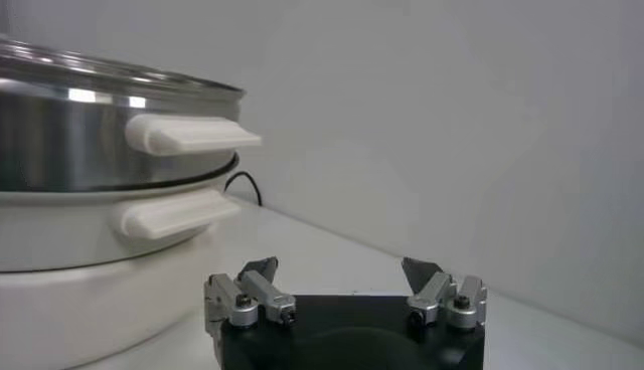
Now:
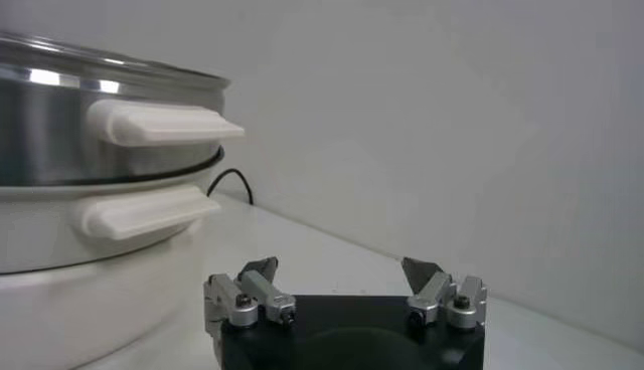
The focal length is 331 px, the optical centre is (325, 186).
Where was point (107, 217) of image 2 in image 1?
[143, 219]
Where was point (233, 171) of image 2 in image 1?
[243, 174]
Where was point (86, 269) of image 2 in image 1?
[121, 266]
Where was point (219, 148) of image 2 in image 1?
[235, 154]
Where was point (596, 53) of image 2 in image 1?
[589, 60]
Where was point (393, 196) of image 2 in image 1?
[397, 197]
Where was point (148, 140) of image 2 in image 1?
[180, 150]
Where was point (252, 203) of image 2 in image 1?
[260, 204]
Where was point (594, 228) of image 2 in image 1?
[589, 227]
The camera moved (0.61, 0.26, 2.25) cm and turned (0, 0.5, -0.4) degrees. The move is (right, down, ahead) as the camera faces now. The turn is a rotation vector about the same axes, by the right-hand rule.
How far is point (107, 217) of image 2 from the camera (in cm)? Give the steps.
Same point in image 1: (143, 219)
Lens distortion: small
With the camera's turn undone = (143, 219) rotated by (0, -0.5, 0.4) degrees = (139, 218)
Parallax in x = 139 - 107 = 32 px
Pixels from centre = 139 - 325 = -186 px
Depth = (focal length * move right - pixels from centre * move ahead) / parallax = (331 * 0.61 - (-186) * 2.25) / 32 = (201.91 - (-418.5)) / 32 = 620.41 / 32 = 19.4 cm
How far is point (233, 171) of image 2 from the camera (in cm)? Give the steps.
Same point in image 1: (243, 174)
Lens distortion: small
With the camera's turn undone = (243, 174) rotated by (0, -0.5, 0.4) degrees = (240, 173)
Parallax in x = 240 - 233 = 7 px, too small to triangulate
Depth ≈ 62.2 cm
